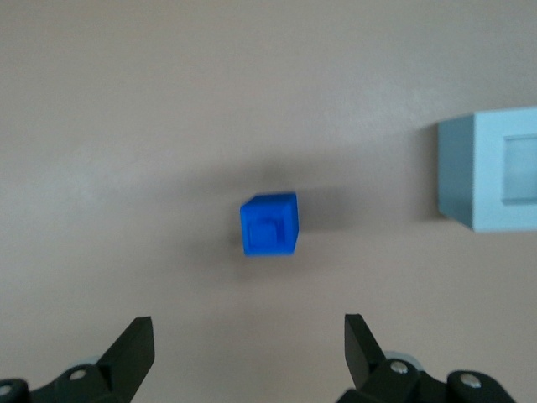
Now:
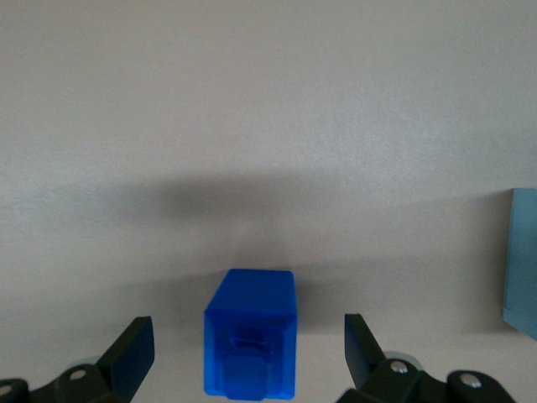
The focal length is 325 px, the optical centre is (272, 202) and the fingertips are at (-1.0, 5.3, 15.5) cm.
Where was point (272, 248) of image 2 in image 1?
[281, 177]
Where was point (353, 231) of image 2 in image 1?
[331, 161]
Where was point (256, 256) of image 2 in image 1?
[271, 183]
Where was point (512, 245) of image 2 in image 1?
[440, 159]
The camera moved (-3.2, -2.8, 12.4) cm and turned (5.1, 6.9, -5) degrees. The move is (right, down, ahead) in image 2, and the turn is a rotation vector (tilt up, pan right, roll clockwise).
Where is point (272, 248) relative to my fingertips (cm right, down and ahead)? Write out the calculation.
Same point in image 1: (281, 177)
Lens distortion: small
With the camera's turn undone = (281, 177) rotated by (-5.1, -6.9, 5) degrees = (243, 205)
Parallax in y = 205 - 248 = -43 px
Pixels from centre = 205 - 202 = 3 px
Depth = (focal length × move down - pixels from centre × move ahead) / parallax = (325 × (-2.8) - 3 × 12.4) / (-43) = (-910 - 37.2) / (-43) = -947.2 / (-43) = 22.0 cm
Right of the camera = (x - centre x) × depth / focal length = (272 - 272) × 22.0 / 325 = 0.0 cm
Down from the camera = (y - centre y) × depth / focal length = (248 - 202) × 22.0 / 325 = 3.1 cm
Offset = (right, down, depth) - fingertips = (0.0, 3.1, 22.0) - (-1.0, 5.3, 15.5) = (1.0, -2.2, 6.5) cm
Between the fingers? no
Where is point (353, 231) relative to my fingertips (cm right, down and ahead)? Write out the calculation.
Same point in image 1: (331, 161)
Lens distortion: small
With the camera's turn undone = (331, 161) rotated by (-5.1, -6.9, 5) degrees = (293, 194)
Parallax in x = 293 - 353 = -60 px
Pixels from centre = 293 - 272 = 21 px
Depth = (focal length × move right - pixels from centre × move ahead) / parallax = (325 × (-3.2) - 21 × 12.4) / (-60) = (-1040 - 260.4) / (-60) = -1300.4 / (-60) = 21.7 cm
Right of the camera = (x - centre x) × depth / focal length = (353 - 272) × 21.7 / 325 = 5.4 cm
Down from the camera = (y - centre y) × depth / focal length = (231 - 202) × 21.7 / 325 = 1.9 cm
Offset = (right, down, depth) - fingertips = (5.4, 1.9, 21.7) - (-1.0, 5.3, 15.5) = (6.4, -3.4, 6.2) cm
Between the fingers? no
